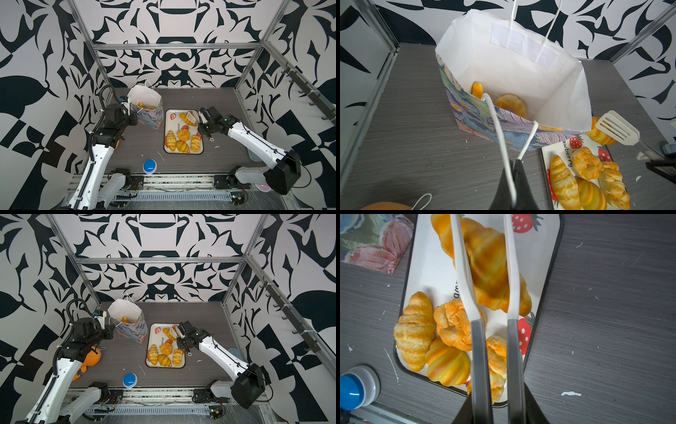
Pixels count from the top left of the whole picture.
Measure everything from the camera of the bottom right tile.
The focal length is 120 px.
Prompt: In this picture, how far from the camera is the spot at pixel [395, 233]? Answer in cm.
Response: 21

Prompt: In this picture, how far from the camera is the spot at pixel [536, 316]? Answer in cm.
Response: 20

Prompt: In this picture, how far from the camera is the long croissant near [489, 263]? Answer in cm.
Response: 11

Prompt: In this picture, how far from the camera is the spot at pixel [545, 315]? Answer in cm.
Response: 22

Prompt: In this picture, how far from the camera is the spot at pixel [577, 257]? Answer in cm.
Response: 20

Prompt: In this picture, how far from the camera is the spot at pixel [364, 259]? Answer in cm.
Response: 20

